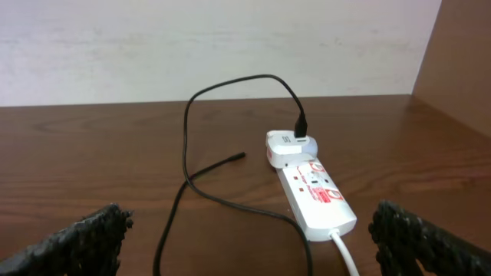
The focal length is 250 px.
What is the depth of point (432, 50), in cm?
57.2
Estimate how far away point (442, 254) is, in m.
0.06
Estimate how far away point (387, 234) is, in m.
0.08
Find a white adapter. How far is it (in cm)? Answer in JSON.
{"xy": [290, 150], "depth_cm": 34.5}
